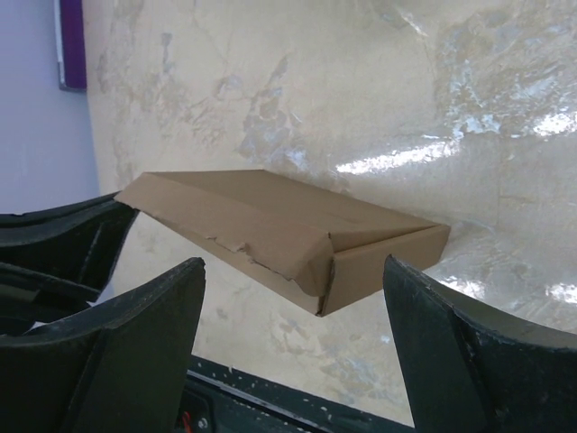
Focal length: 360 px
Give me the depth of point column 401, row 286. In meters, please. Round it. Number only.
0.12
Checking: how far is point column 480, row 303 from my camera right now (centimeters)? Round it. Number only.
9
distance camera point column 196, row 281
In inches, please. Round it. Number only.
5
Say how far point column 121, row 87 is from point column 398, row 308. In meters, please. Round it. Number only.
0.65
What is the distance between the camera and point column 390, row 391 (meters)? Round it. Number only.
0.30
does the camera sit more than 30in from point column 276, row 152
No.
